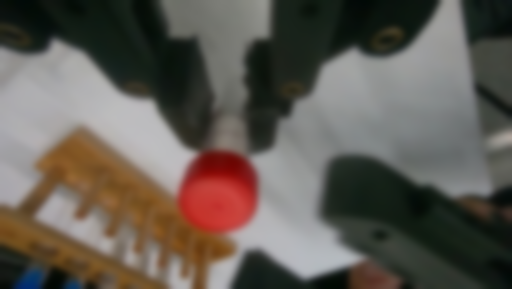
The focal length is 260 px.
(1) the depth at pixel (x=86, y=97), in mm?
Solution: The depth is 226 mm.
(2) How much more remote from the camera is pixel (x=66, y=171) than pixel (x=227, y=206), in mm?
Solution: The gap is 195 mm.
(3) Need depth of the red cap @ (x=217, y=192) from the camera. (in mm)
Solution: I'd say 58 mm.
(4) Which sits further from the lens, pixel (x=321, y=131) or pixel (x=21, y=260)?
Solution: I think pixel (x=21, y=260).
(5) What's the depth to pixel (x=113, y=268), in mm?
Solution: It's 236 mm away.
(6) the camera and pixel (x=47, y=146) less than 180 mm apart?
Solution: no
